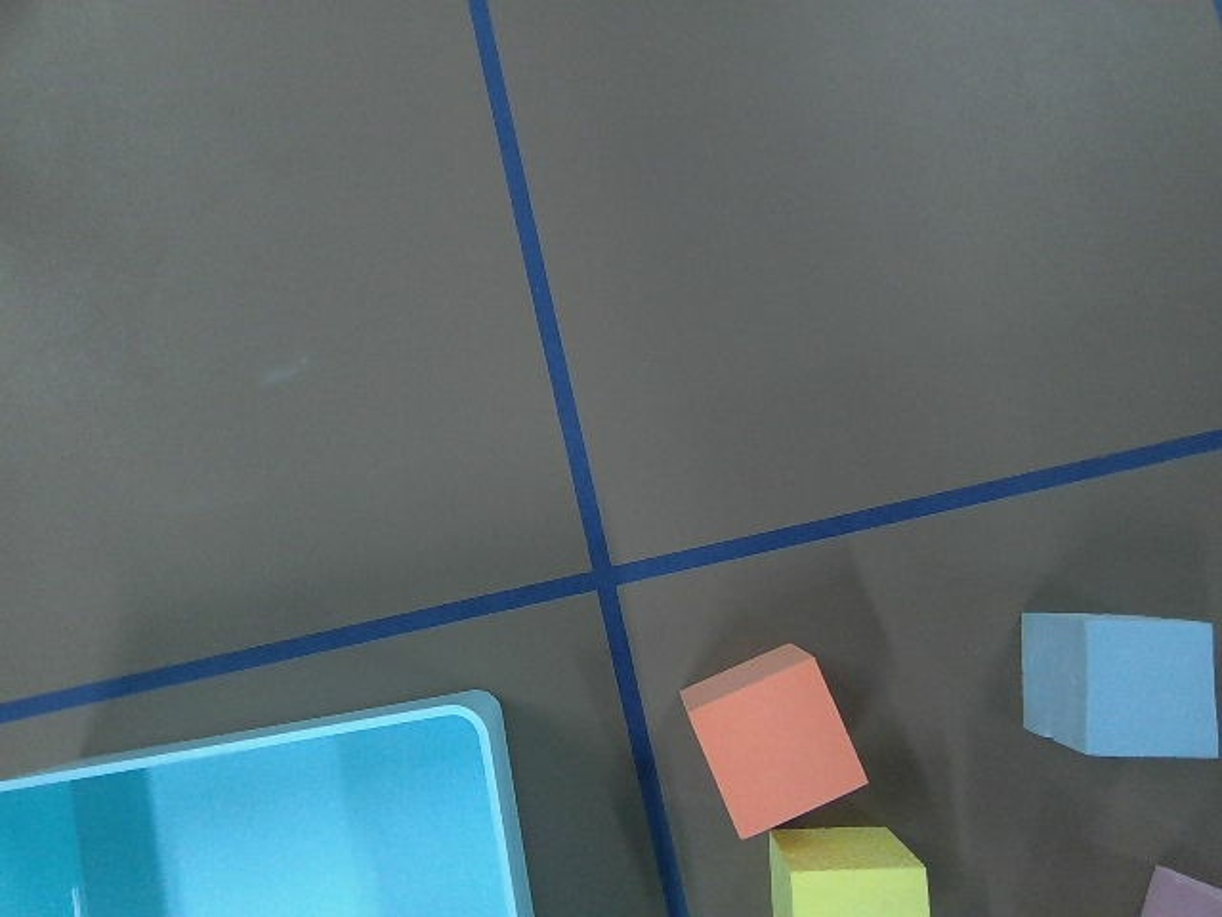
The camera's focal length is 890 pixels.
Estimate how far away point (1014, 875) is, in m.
0.445
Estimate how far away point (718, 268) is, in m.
0.473
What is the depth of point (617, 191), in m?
0.476
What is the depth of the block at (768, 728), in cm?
40.4
